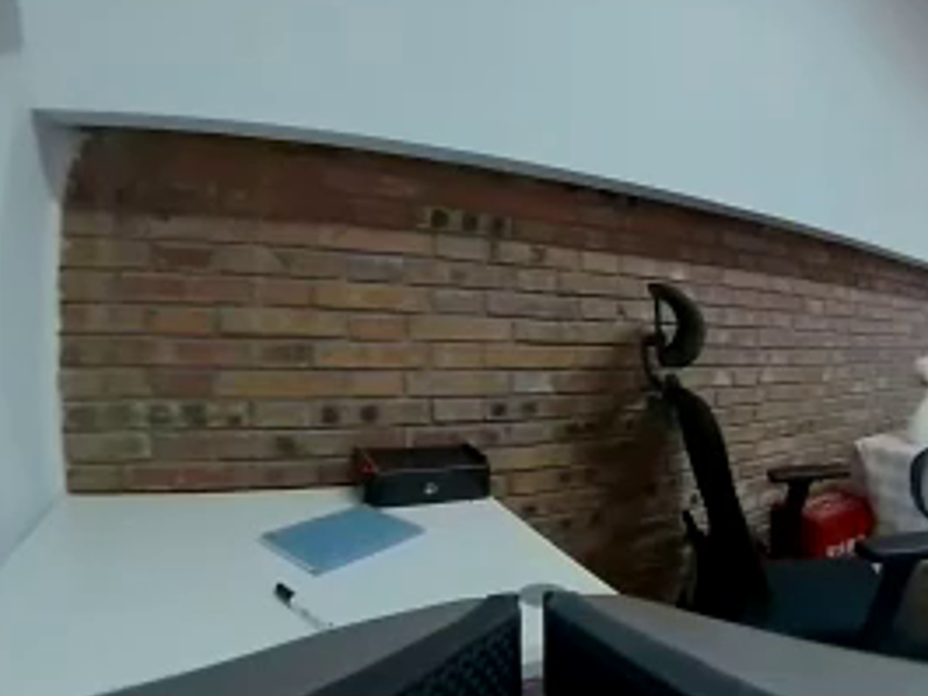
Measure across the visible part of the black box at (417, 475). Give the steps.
Physical size ≈ 24.3 cm
Opposite edges: (359, 478), (488, 473)
Size in the image = √((488 - 359)² + (478 - 473)²) = 129 px
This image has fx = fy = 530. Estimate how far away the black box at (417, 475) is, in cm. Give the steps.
Depth = focal length × physical size / size in the image = 530 × 24.3 / 129 = 99.8 cm
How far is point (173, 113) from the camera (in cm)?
73.0
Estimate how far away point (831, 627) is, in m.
0.935
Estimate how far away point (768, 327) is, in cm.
159.3
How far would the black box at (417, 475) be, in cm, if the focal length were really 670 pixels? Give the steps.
Depth = focal length × physical size / size in the image = 670 × 24.3 / 129 = 126.2 cm
